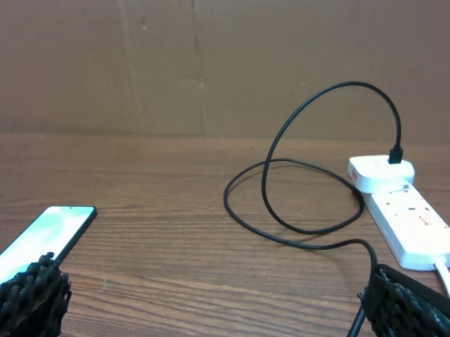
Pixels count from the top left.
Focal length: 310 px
- how much further forward from the fingertips to the phone at pixel (52, 234)
A) 0.063 m
B) 0.232 m
C) 0.121 m
D) 0.445 m
- B
- Does the phone at pixel (52, 234) lie left or right of the jaws?
A) right
B) left
- B
